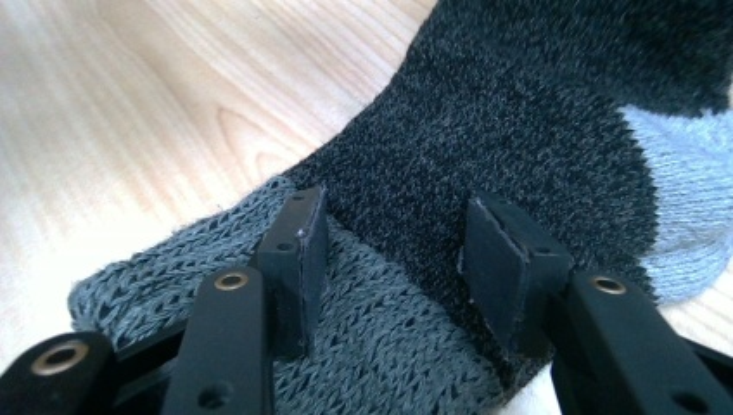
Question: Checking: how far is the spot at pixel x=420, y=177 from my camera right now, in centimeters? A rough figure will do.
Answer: 12 cm

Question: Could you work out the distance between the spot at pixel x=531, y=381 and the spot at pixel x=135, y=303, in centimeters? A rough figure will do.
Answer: 10 cm

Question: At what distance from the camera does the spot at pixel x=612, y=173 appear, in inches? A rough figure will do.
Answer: 4 in

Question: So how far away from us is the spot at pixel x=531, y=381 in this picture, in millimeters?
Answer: 90 mm

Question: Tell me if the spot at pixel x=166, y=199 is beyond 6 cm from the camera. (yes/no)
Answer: yes

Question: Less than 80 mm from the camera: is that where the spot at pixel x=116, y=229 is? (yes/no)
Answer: no

